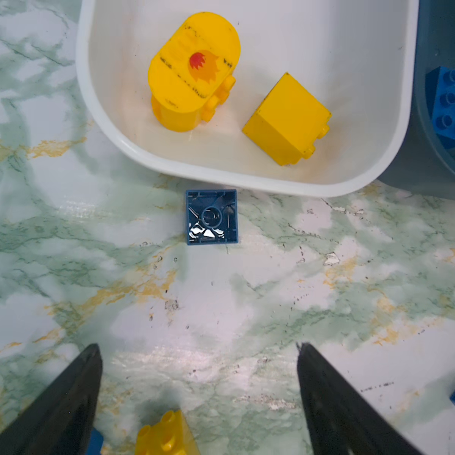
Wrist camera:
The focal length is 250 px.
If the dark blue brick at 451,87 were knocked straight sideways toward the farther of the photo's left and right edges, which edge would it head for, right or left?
left
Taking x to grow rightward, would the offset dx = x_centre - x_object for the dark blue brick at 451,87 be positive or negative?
negative
